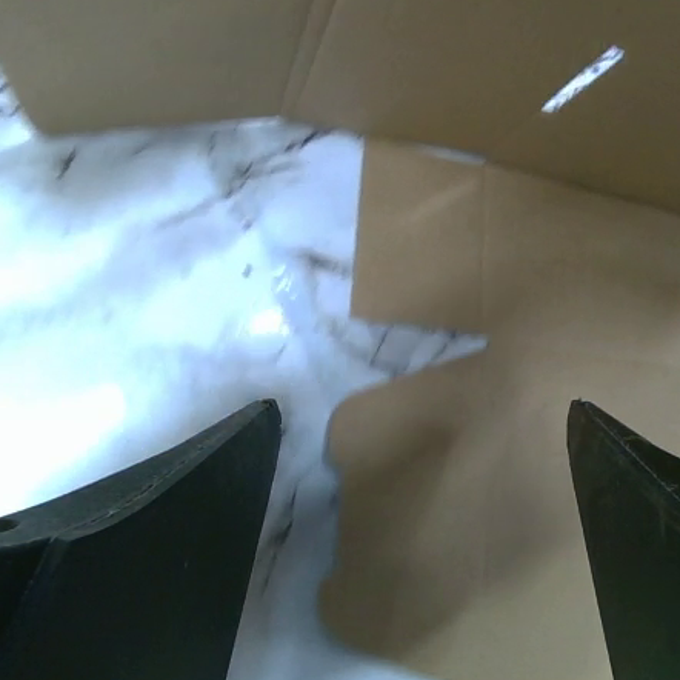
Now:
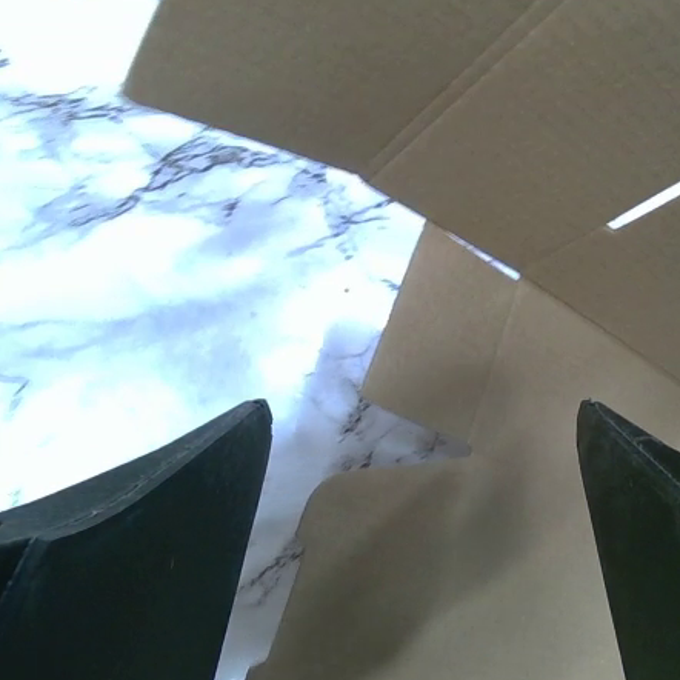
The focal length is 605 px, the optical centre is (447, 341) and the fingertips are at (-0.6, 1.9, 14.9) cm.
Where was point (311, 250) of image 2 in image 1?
[192, 218]
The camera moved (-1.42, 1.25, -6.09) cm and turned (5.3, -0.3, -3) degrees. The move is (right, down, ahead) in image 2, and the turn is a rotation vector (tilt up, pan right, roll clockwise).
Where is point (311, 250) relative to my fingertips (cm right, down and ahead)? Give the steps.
Match in image 1: (192, 218)
Lens distortion: small
Without the rotation = (192, 218) rotated by (-5.3, 0.3, 3) degrees = (205, 263)
Parallax in x = 205 − 311 = -106 px
Pixels from centre = 205 − 447 = -242 px
Depth = (focal length × move right − pixels from centre × move ahead) / parallax = (605 × (-1.42) − (-242) × (-6.09)) / (-106) = (-859.1 − 1473.78) / (-106) = -2332.88 / (-106) = 22.0 cm
Right of the camera = (x − centre x) × depth / focal length = (311 − 447) × 22.0 / 605 = -4.9 cm
Down from the camera = (y − centre y) × depth / focal length = (250 − 341) × 22.0 / 605 = -3.3 cm
Offset = (right, down, depth) − fingertips = (-4.9, -3.3, 22.0) − (-0.6, 1.9, 14.9) = (-4.3, -5.2, 7.1) cm
Would closing now pinch that exact spot? no
